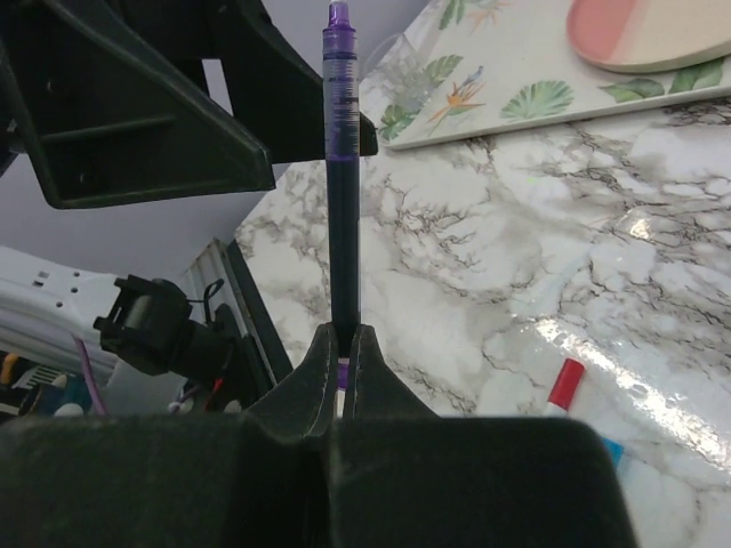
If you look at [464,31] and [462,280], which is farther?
[464,31]

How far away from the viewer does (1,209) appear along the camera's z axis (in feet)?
2.040

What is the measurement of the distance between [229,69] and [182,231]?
1.952 ft

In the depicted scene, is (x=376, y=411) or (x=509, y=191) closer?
(x=376, y=411)

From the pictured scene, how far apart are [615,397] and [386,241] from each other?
266 mm

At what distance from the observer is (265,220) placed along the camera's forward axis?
0.682 m

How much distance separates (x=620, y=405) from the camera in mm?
253

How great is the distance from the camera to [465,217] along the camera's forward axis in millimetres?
410

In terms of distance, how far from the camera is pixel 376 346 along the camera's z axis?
0.119m

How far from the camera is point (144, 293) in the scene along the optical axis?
45.6 centimetres

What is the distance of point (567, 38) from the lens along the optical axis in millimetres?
429

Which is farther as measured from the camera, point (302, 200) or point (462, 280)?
point (302, 200)

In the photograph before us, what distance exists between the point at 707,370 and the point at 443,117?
0.364m

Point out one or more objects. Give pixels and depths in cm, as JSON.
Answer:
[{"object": "pen", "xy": [340, 194], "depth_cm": 12.8}]

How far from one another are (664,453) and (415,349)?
0.185 meters

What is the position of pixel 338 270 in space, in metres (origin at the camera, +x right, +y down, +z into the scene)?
(-0.009, -0.002, 0.136)

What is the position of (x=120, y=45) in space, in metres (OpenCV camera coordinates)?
(-0.073, -0.068, 0.130)

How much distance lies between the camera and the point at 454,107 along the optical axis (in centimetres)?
49.7
